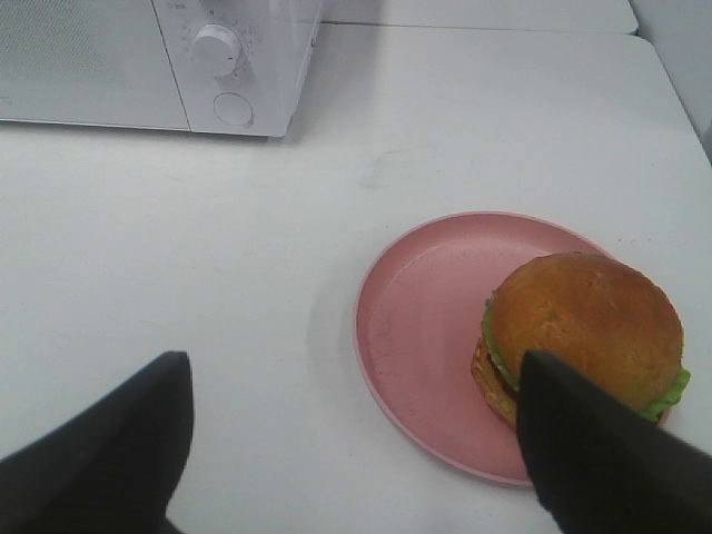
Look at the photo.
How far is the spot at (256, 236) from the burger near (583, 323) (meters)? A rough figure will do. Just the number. 0.28
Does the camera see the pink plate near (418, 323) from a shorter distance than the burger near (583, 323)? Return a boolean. false
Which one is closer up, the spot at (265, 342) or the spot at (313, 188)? spot at (265, 342)
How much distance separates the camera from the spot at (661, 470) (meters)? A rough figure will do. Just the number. 0.07
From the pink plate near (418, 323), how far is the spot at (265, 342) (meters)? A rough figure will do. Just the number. 0.11
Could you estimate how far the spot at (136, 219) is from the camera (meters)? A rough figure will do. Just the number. 0.48
